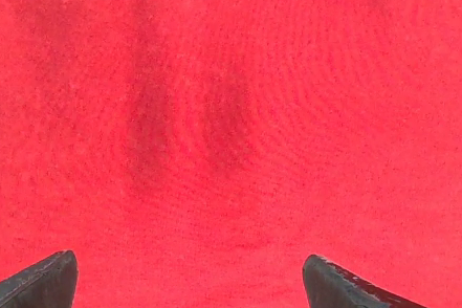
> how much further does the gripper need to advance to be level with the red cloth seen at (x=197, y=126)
Something like 0.097 m.
